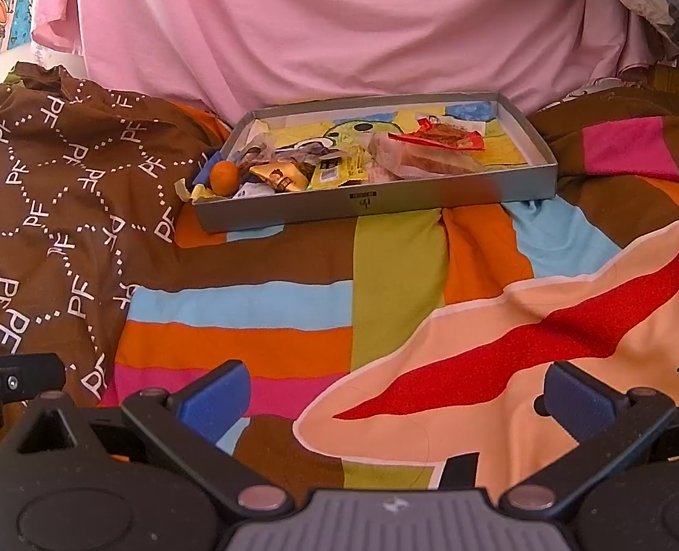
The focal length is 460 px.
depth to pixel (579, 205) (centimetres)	37.0
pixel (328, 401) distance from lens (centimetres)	29.8
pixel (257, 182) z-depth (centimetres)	44.4
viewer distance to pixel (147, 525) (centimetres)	5.0
